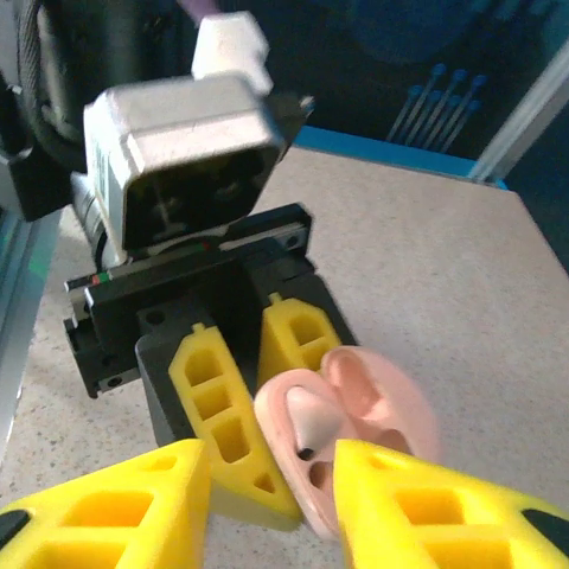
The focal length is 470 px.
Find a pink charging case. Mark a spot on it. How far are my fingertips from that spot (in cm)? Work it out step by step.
Where the fingertips would meet: pixel (271, 461), depth: about 9.3 cm
Pink charging case: pixel (362, 397), depth: about 13.0 cm
Forward = object depth - fingertip depth = 13.0 - 9.3 = 3.7 cm
Right of the fingertips: about 2.6 cm
Down from the fingertips: about -0.4 cm
Straight-line distance = sqrt(forward^2 + right^2 + down^2) = sqrt(3.7^2 + 2.6^2 + (-0.4)^2) = 4.5 cm
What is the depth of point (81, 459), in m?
0.35
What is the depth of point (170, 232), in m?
0.14
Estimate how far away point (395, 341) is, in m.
0.51
